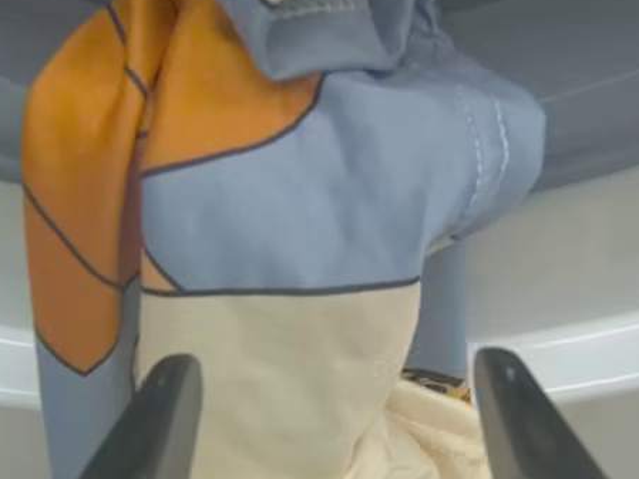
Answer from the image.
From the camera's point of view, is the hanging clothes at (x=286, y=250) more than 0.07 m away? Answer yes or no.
Yes

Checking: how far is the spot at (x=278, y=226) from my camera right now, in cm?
12.6

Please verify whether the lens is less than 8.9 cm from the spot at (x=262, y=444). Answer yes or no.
No

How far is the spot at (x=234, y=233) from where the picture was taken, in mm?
127

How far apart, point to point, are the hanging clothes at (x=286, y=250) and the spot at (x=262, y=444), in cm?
4.3

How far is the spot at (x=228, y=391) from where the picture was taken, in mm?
138

